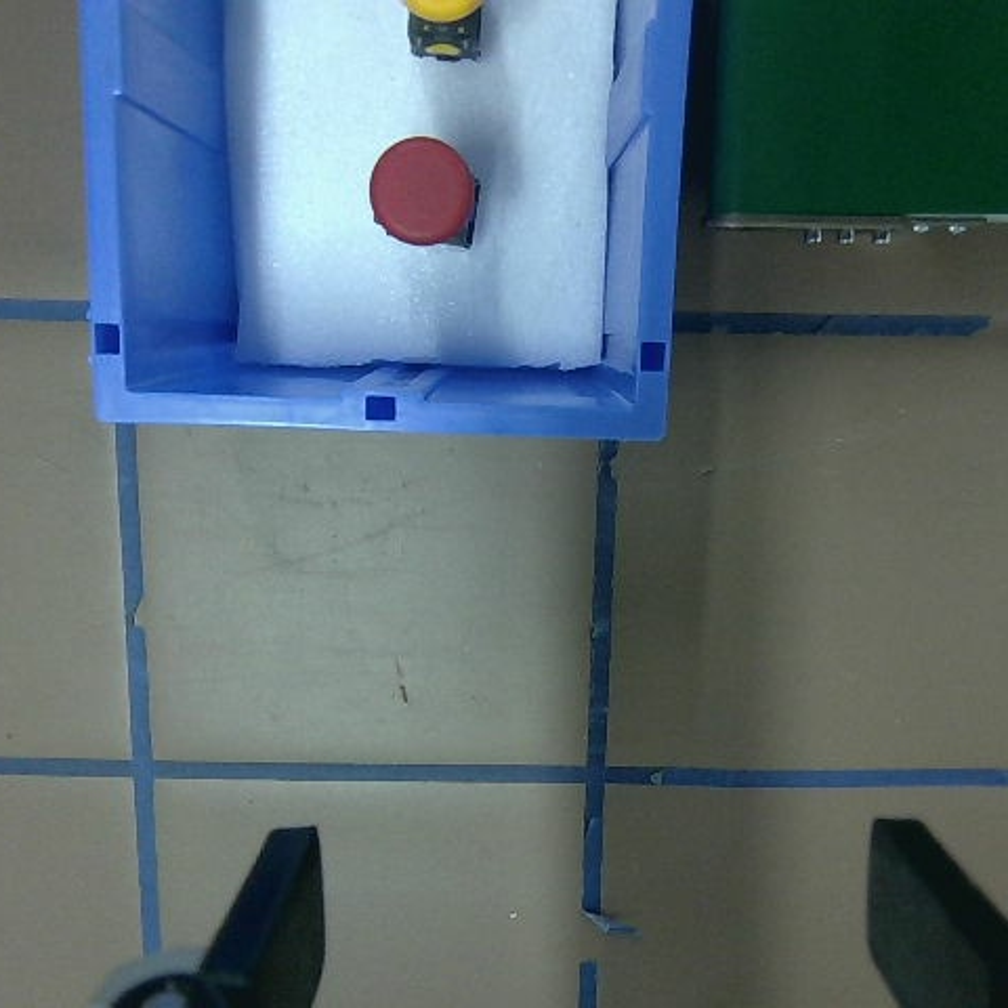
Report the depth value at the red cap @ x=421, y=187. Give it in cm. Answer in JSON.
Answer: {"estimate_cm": 35.7}
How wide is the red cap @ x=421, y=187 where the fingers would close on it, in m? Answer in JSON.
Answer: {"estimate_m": 0.038}
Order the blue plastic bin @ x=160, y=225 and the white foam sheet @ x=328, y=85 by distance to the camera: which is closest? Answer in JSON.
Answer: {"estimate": "blue plastic bin"}
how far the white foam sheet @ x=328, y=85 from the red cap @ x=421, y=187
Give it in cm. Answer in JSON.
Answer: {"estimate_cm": 10.1}
